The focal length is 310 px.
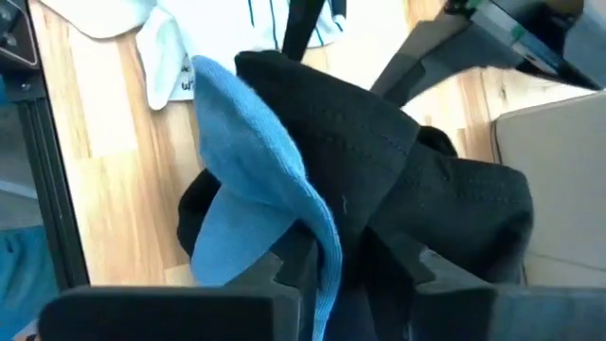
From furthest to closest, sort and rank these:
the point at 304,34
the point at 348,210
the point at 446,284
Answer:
the point at 304,34
the point at 348,210
the point at 446,284

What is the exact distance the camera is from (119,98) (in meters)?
0.242

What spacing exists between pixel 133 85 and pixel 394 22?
0.248 metres

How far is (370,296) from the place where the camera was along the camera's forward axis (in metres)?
0.086

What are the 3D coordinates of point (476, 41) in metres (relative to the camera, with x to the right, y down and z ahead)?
(0.065, -0.050, 0.116)

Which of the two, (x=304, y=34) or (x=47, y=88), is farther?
(x=47, y=88)

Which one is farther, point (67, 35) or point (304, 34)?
point (67, 35)

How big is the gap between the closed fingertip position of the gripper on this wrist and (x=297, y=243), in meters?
0.035

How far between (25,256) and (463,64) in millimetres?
639

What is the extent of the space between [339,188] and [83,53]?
0.830 ft

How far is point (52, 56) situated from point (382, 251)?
0.284 meters

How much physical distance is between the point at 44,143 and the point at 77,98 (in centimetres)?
4.1

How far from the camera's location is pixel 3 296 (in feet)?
1.443

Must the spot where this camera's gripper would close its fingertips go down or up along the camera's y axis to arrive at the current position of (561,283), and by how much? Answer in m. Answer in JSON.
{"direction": "down", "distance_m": 0.086}

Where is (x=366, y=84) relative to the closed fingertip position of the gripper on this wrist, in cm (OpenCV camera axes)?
(4.7, -10.2, 18.5)

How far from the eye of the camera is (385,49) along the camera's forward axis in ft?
0.988

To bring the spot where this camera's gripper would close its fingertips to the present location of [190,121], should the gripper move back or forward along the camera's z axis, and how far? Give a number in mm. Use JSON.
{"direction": "forward", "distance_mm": 145}

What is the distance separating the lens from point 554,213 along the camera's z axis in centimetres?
27.9

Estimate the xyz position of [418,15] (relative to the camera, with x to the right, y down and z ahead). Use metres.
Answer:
(0.114, -0.160, 0.311)

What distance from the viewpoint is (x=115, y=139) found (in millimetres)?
240

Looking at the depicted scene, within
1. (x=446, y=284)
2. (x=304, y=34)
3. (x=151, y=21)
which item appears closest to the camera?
(x=446, y=284)

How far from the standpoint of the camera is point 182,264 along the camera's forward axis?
9.77 inches

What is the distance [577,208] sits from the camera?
259mm

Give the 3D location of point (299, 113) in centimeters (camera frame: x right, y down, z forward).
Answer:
(-0.2, -1.9, 10.1)

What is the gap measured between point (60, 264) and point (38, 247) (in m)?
0.373

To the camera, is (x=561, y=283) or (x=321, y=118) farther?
(x=561, y=283)

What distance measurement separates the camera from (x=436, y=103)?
30.9cm
